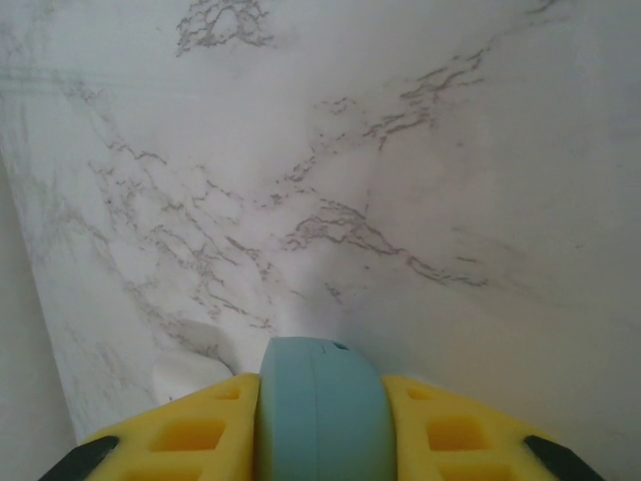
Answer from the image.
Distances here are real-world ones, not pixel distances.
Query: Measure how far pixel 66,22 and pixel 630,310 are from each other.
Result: 31.1cm
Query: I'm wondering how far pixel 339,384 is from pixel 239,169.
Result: 8.6cm
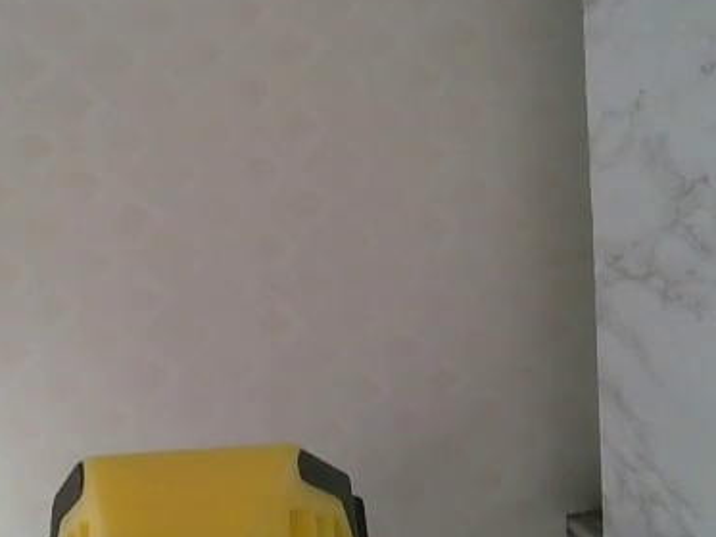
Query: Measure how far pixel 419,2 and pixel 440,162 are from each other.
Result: 13.8cm
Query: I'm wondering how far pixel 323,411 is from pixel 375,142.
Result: 24.0cm
